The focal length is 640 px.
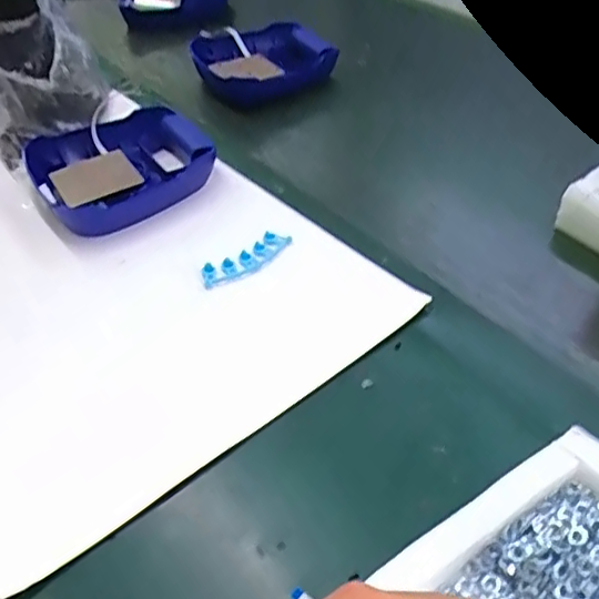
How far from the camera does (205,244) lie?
726 millimetres

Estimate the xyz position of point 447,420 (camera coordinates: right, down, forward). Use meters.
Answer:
(0.105, 0.086, 0.454)

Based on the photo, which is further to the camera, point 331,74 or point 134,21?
point 134,21

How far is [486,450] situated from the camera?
42.7cm

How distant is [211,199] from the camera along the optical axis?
68.9cm

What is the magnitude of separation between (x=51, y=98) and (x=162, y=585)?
528mm

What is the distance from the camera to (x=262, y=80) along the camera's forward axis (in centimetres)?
85.0

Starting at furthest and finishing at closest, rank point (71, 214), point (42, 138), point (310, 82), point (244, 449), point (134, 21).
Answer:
point (134, 21)
point (310, 82)
point (42, 138)
point (71, 214)
point (244, 449)

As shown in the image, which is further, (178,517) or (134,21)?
(134,21)

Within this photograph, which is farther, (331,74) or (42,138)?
(331,74)

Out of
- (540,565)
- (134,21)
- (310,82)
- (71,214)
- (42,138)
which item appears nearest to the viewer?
(540,565)

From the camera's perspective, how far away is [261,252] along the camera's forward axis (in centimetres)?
60.3

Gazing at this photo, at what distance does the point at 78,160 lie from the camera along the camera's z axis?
72.1 cm

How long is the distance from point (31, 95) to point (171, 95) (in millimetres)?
230

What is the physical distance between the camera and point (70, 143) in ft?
2.365

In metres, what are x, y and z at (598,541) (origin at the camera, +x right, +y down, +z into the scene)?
(0.165, 0.134, 0.352)

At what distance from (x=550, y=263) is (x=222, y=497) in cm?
36.0

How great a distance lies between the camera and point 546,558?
35.4 centimetres

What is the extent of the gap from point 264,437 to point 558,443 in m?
0.194

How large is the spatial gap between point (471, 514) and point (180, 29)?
3.381 feet

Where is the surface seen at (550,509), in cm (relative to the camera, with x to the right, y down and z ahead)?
(14.7, 12.3, 37.4)

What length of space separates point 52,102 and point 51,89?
41 mm

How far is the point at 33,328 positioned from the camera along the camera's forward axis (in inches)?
49.55
